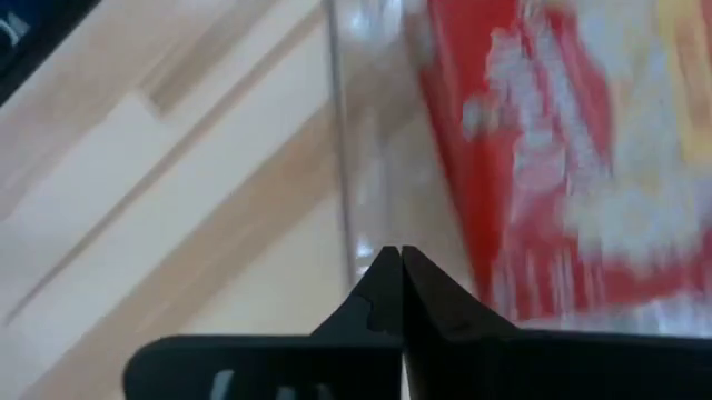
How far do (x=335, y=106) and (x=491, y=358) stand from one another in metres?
0.17

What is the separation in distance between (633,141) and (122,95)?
0.882 ft

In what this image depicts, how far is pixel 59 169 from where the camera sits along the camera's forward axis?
22.6 centimetres

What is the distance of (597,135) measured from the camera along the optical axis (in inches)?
5.49

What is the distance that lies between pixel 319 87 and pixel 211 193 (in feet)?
0.30

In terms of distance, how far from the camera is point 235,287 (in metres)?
0.21

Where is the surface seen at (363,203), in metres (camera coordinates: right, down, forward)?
(0.001, 0.001, 0.196)

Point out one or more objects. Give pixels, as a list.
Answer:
- clear wall [338,167]

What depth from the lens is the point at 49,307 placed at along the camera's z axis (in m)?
0.24

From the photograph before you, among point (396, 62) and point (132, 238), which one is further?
point (132, 238)

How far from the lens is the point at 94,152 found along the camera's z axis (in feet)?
0.73

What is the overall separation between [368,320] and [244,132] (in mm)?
176

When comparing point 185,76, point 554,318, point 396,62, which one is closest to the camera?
point 554,318

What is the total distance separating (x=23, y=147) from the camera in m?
0.23

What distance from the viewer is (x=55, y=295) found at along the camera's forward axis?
23.5 centimetres

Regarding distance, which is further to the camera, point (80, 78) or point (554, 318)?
point (80, 78)

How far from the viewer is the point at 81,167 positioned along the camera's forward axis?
22.5cm

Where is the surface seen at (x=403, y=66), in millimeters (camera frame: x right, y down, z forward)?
(22, -71, 188)
